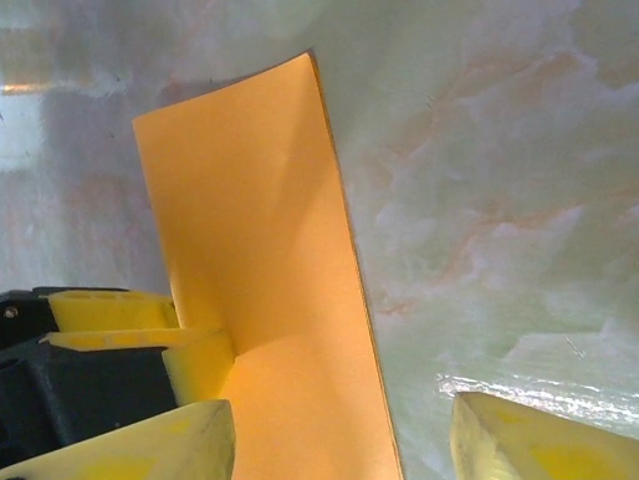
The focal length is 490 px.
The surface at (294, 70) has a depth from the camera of 15 cm.
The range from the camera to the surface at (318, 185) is 16 cm.
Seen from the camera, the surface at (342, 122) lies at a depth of 14 cm.
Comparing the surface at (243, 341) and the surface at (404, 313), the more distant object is the surface at (243, 341).
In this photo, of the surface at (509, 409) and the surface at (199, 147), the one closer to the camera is the surface at (509, 409).
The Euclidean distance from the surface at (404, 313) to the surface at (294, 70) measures 8 cm.
